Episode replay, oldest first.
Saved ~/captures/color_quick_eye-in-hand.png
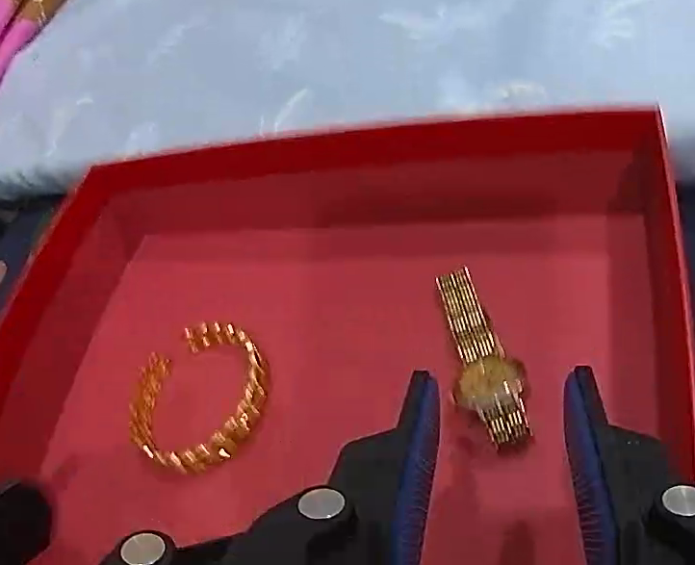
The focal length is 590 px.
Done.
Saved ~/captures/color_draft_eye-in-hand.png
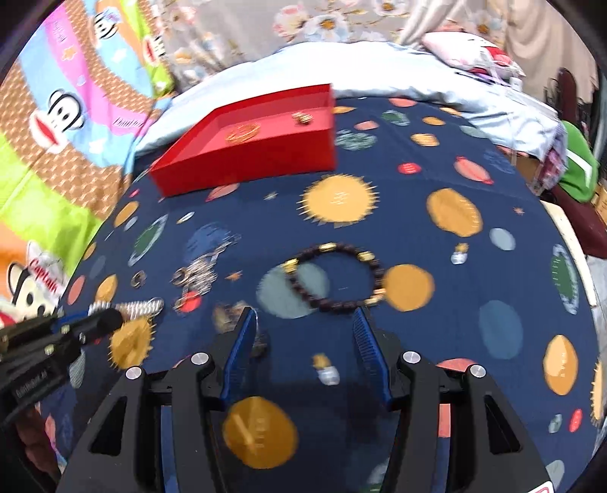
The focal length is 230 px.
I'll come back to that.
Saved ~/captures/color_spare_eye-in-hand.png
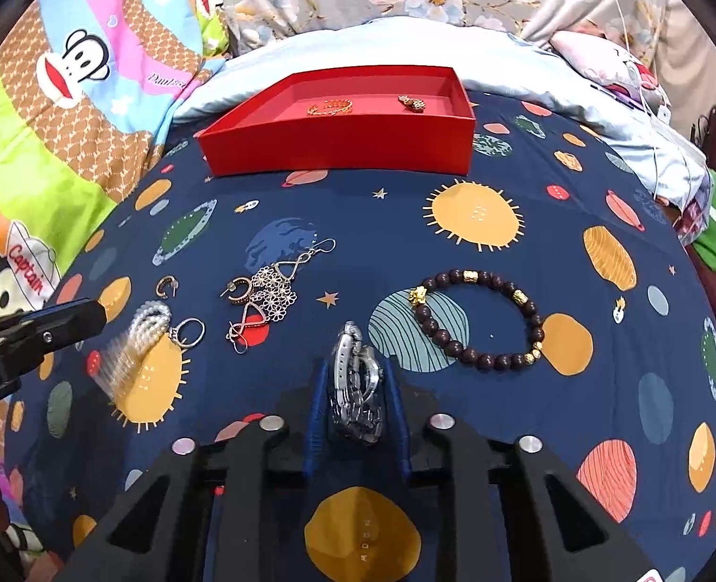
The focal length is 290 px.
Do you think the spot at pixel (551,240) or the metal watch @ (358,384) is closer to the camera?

metal watch @ (358,384)

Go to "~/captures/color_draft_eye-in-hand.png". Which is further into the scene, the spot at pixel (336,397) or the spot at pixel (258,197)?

spot at pixel (258,197)

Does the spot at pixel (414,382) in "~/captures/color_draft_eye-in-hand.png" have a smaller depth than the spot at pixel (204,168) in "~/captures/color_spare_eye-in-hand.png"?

Yep

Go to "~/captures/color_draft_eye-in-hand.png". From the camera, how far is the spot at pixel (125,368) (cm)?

14.5

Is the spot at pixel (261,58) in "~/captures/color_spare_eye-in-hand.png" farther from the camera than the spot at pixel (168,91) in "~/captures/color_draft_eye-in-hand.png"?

Nope

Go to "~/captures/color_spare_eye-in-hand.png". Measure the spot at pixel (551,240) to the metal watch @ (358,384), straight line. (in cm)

15.9

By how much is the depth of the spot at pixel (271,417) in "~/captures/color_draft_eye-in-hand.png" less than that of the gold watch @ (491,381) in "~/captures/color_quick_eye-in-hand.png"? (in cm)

5.4

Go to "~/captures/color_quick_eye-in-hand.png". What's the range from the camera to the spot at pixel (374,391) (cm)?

19.4

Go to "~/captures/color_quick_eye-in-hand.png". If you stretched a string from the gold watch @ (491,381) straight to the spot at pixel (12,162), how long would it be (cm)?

33.0

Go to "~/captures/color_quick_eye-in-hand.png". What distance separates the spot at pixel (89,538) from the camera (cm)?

19.9

